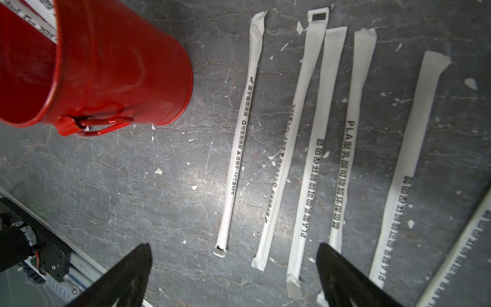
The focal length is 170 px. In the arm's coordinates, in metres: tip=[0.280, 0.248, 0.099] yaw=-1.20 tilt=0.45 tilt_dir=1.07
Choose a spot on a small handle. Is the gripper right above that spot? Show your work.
Small handle: at (121, 122)
Where the gripper would land: (262, 194)
Offset right in the picture: about -0.091 m
Offset up in the picture: about 0.067 m
Picture right, in the arm's axes = (cos(yaw), sin(yaw)) = (cos(-1.20), sin(-1.20)) = (0.362, -0.932)
Picture up, in the arm's axes = (-sin(yaw), cos(yaw)) = (0.932, 0.362)
Move = offset right * picture right + offset up * picture up = -0.091 * (0.362, -0.932) + 0.067 * (0.932, 0.362) = (0.030, 0.109) m
Goal = tip + move = (0.280, 0.248) + (0.030, 0.109) = (0.310, 0.357) m
Length of the move = sqrt(0.030^2 + 0.109^2) = 0.113 m
Lined up (within 0.02 m)? 0.113 >= 0.02, so no
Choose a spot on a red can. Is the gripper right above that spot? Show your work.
Red can: at (113, 76)
Where the gripper would land: (262, 194)
Offset right in the picture: about -0.079 m
Offset up in the picture: about 0.093 m
Picture right, in the arm's axes = (cos(yaw), sin(yaw)) = (cos(-1.20), sin(-1.20)) = (0.362, -0.932)
Picture up, in the arm's axes = (-sin(yaw), cos(yaw)) = (0.932, 0.362)
Move = offset right * picture right + offset up * picture up = -0.079 * (0.362, -0.932) + 0.093 * (0.932, 0.362) = (0.058, 0.107) m
Goal = tip + move = (0.280, 0.248) + (0.058, 0.107) = (0.338, 0.355) m
Length of the move = sqrt(0.058^2 + 0.107^2) = 0.122 m
Lined up (within 0.02 m)? 0.122 >= 0.02, so no
